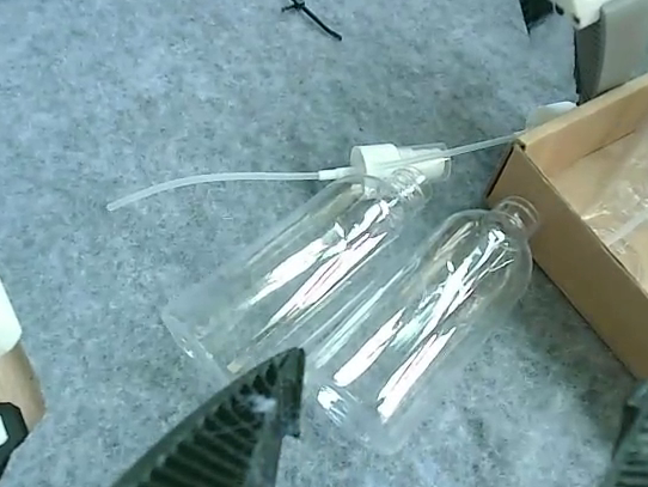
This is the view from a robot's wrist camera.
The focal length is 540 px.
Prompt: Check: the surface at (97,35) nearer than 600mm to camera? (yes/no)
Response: Yes

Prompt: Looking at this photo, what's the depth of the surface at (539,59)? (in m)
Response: 0.296m

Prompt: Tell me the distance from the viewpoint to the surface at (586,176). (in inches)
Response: 9.9in

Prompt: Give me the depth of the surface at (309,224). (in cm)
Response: 23.2cm

